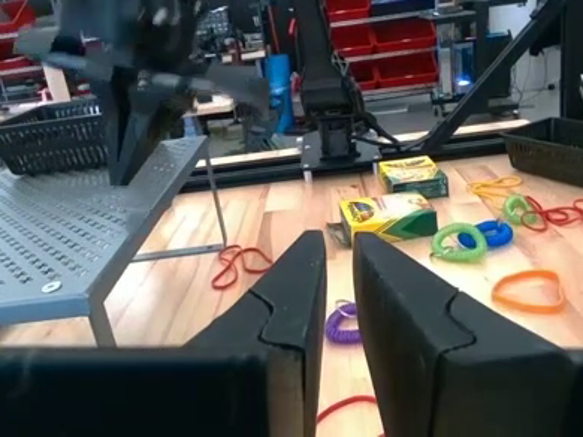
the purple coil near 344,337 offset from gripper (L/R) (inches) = 1.1 to the right
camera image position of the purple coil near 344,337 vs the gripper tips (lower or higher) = lower
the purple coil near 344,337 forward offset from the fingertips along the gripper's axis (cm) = 22.4
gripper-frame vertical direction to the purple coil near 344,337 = down
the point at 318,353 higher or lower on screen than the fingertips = lower
